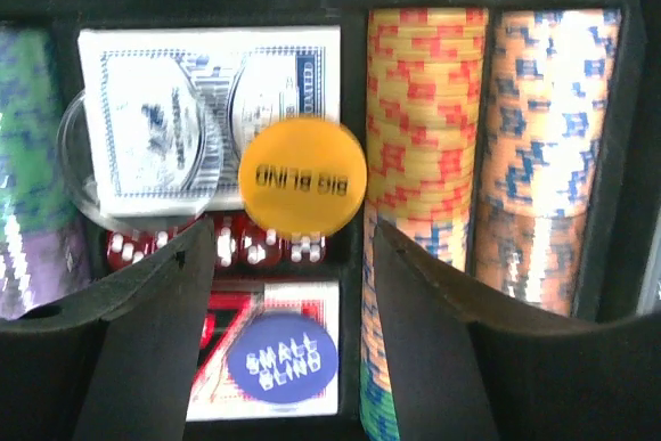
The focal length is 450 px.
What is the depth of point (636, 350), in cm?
3.8
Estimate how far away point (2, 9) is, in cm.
13.5
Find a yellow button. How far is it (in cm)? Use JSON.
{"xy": [302, 173], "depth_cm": 15.5}
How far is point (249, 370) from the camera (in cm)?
19.2
